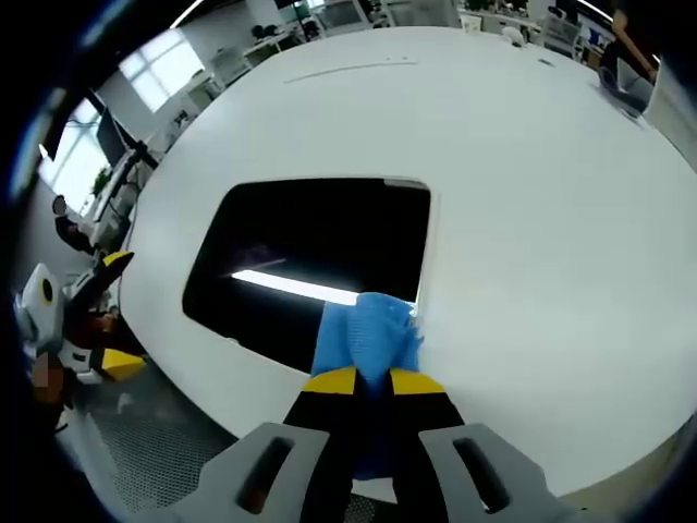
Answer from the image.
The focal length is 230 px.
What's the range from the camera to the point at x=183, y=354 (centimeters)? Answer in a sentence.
The camera is separated from the point at x=183, y=354 by 16.9 centimeters.
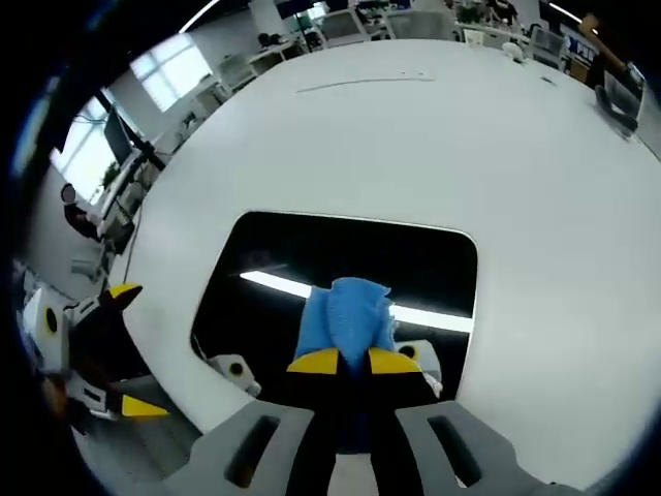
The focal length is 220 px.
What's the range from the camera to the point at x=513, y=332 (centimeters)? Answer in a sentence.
The camera is separated from the point at x=513, y=332 by 10.8 centimeters.
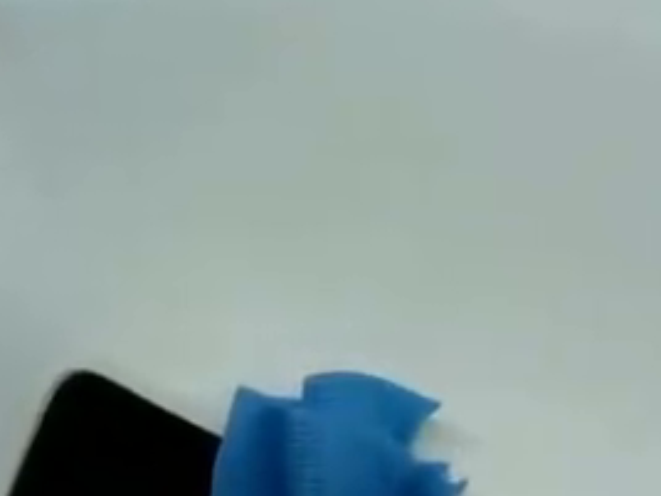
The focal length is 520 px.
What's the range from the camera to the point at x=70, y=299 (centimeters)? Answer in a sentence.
The camera is separated from the point at x=70, y=299 by 18.4 centimeters.
